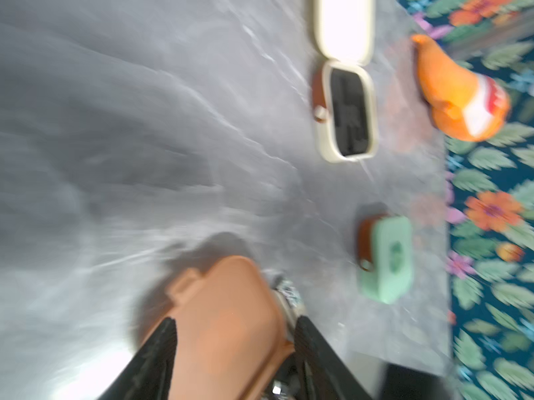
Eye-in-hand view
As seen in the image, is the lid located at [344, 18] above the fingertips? Yes
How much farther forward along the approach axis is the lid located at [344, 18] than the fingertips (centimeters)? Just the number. 26.9
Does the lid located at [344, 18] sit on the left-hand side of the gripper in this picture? No
